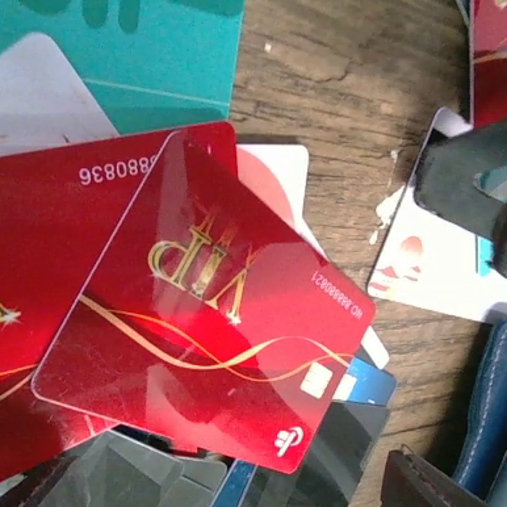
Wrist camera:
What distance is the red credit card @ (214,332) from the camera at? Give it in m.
I'd say 0.11 meters.
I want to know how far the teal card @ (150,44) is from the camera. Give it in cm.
Its depth is about 9 centimeters.
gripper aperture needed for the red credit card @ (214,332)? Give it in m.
Probably around 0.05 meters.
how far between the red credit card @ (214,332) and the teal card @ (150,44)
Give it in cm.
Looks like 6 centimeters.
